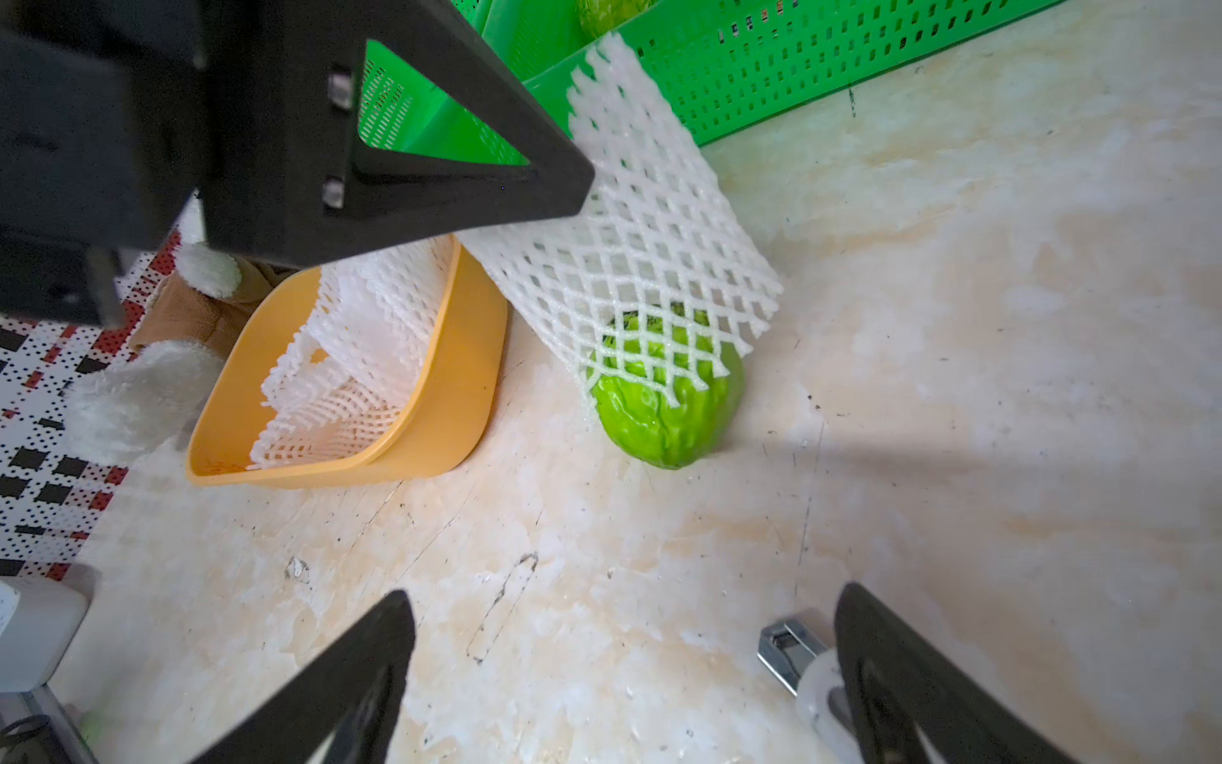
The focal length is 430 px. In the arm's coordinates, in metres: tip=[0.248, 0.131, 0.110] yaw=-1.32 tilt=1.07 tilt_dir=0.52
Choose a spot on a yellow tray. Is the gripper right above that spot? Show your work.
Yellow tray: at (463, 395)
Where the gripper would land: (724, 636)
Offset right in the picture ≈ -0.129 m
Offset up in the picture ≈ 0.114 m
Picture right, in the arm's axes = (cos(yaw), sin(yaw)) = (cos(-1.32), sin(-1.32)) = (0.248, -0.969)
Picture up, in the arm's axes = (-sin(yaw), cos(yaw)) = (0.969, 0.248)
Move = offset right × picture right + offset up × picture up = -0.129 × (0.248, -0.969) + 0.114 × (0.969, 0.248) = (0.078, 0.153) m
Goal = tip + move = (0.248, 0.131) + (0.078, 0.153) = (0.326, 0.284) m
Distance to move = √(0.078² + 0.153²) = 0.172 m
Lined up (within 0.02 m)? 0.172 ≥ 0.02, so no
